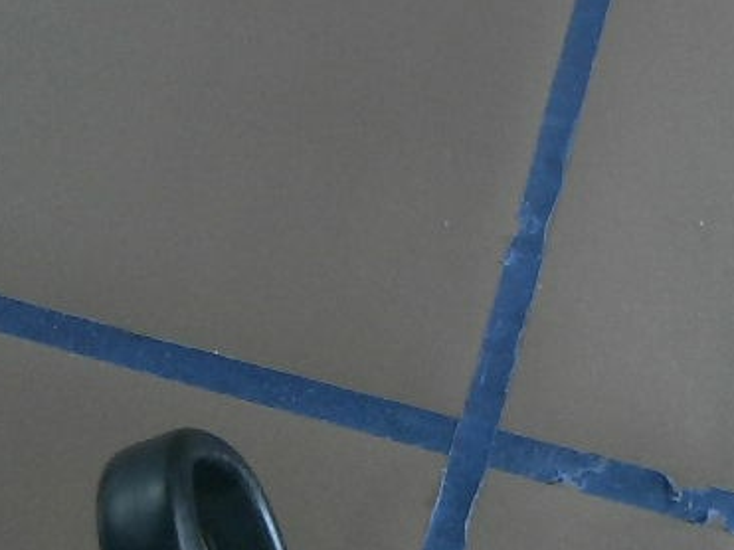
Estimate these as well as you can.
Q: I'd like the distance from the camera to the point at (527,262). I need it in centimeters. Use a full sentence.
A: The distance from the camera to the point at (527,262) is 24.2cm.
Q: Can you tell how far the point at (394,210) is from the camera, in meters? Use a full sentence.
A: Measured from the camera, the point at (394,210) is 0.255m away.
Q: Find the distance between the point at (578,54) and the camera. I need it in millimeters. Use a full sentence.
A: Relative to the camera, the point at (578,54) sits at a depth of 262mm.
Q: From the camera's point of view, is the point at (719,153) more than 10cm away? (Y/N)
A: Y
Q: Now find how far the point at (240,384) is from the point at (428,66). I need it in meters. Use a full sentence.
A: A straight line from the point at (428,66) to the point at (240,384) would be 0.106m long.
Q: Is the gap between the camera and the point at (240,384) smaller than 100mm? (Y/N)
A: N
